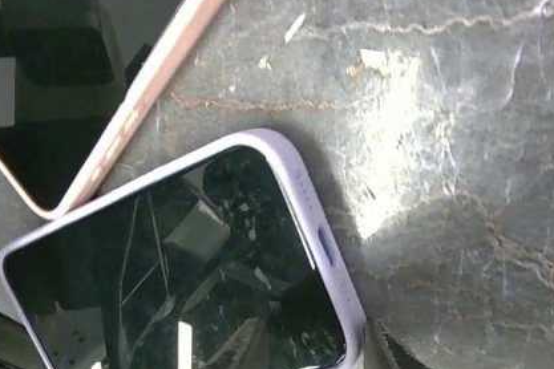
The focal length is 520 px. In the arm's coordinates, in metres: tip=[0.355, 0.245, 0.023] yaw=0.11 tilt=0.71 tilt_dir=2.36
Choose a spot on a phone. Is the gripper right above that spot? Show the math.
Phone: at (65, 33)
Going straight down, the gripper lands at: (314, 332)
Error right in the image ≈ -0.082 m
Error up in the image ≈ 0.083 m
Image right, in the arm's axes = (cos(yaw), sin(yaw)) = (cos(0.11), sin(0.11)) = (0.994, 0.110)
Image up, in the arm's axes = (-sin(yaw), cos(yaw)) = (-0.110, 0.994)
Move = error right × image right + error up × image up = -0.082 × (0.994, 0.110) + 0.083 × (-0.110, 0.994) = (-0.091, 0.073) m
New position = tip + move = (0.355, 0.245) + (-0.091, 0.073) = (0.264, 0.318) m
Distance to move = √((-0.091)² + 0.073²) = 0.117 m
Lined up (within 0.02 m)? 0.117 ≥ 0.02, so no
